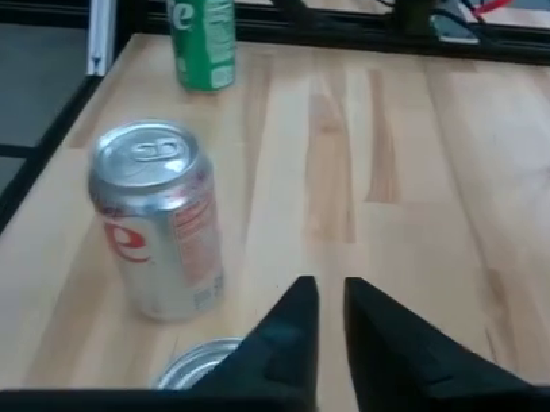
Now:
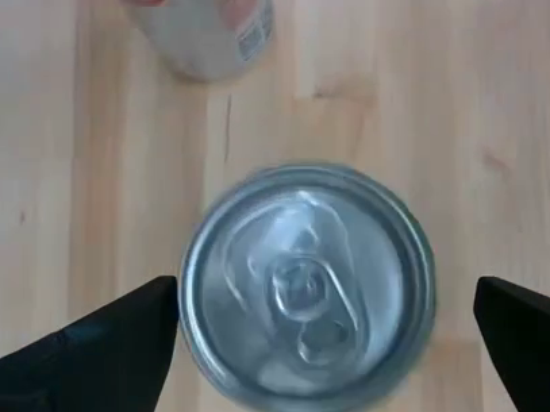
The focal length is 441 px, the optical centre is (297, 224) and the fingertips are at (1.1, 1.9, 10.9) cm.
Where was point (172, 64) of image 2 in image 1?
[138, 306]
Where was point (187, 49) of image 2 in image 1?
[153, 295]
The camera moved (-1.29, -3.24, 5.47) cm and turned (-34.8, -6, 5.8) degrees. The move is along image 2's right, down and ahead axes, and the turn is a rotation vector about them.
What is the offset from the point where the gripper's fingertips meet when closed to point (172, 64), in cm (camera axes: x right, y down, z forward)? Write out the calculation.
Same point in image 1: (138, 306)
Lens distortion: small, but the parallax is too slight for a reliable depth
Depth ≈ 21.9 cm
Right of the camera = (x − centre x) × depth / focal length = (172 − 297) × 21.9 / 441 = -6.2 cm
Down from the camera = (y − centre y) × depth / focal length = (64 − 224) × 21.9 / 441 = -7.9 cm
Offset = (right, down, depth) − fingertips = (-6.2, -7.9, 21.9) − (1.1, 1.9, 10.9) = (-7.3, -9.8, 11.0) cm
Between the fingers? no
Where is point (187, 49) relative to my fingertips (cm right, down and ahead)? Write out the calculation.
Same point in image 1: (153, 295)
Lens distortion: small, but the parallax is too slight for a reliable depth
Depth ≈ 19.8 cm
Right of the camera = (x − centre x) × depth / focal length = (187 − 297) × 19.8 / 441 = -4.9 cm
Down from the camera = (y − centre y) × depth / focal length = (49 − 224) × 19.8 / 441 = -7.9 cm
Offset = (right, down, depth) − fingertips = (-4.9, -7.9, 19.8) − (1.1, 1.9, 10.9) = (-6.0, -9.8, 8.9) cm
Between the fingers? no
